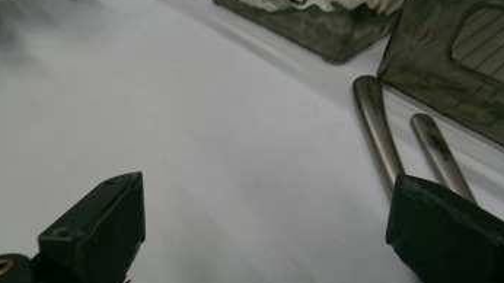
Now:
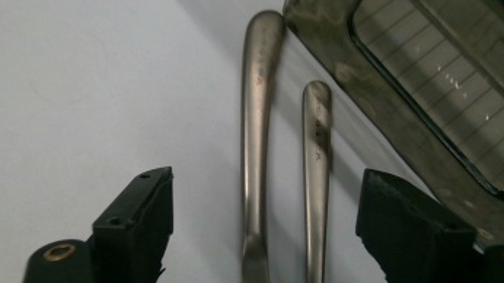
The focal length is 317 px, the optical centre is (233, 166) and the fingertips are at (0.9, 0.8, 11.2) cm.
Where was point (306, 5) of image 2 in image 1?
[402, 59]
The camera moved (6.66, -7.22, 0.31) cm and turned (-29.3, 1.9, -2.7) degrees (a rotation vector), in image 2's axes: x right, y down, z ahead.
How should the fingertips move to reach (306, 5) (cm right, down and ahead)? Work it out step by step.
Same point in image 1: (402, 59)
Lens distortion: small
With the camera's turn undone = (402, 59) rotated by (29.3, -1.9, 2.7) degrees = (463, -166)
Shift in y = -166 - 5 = -171 px
Pixels from centre = -166 - 166 = -332 px
Depth = (focal length * move down - pixels from centre * move ahead) / shift = (317 * (-7.22) - (-332) * 0.31) / (-171) = (-2288.74 - (-102.92)) / (-171) = -2185.82 / (-171) = 12.8 cm
Right of the camera = (x - centre x) * depth / focal length = (306 - 233) * 12.8 / 317 = 2.9 cm
Down from the camera = (y - centre y) * depth / focal length = (5 - 166) * 12.8 / 317 = -6.5 cm
From the fingertips = (right, down, depth) - fingertips = (2.9, -6.5, 12.8) - (0.9, 0.8, 11.2) = (2.0, -7.3, 1.6) cm
Is that point where the fingertips would close? no
